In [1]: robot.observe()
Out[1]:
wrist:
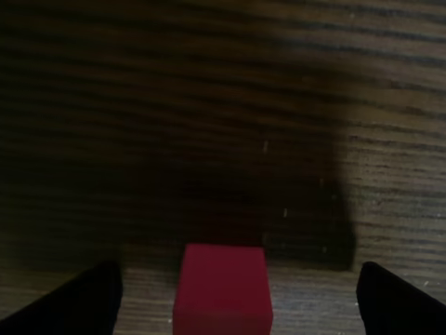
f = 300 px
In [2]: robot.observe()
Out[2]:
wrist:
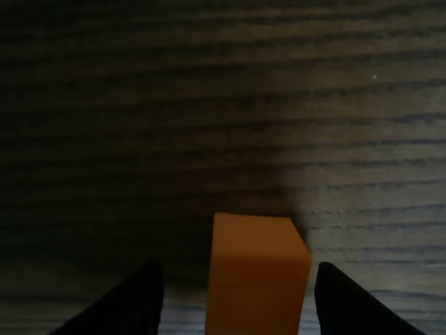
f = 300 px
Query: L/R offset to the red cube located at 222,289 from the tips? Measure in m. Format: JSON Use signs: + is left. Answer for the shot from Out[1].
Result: {"left_m": 0.004}
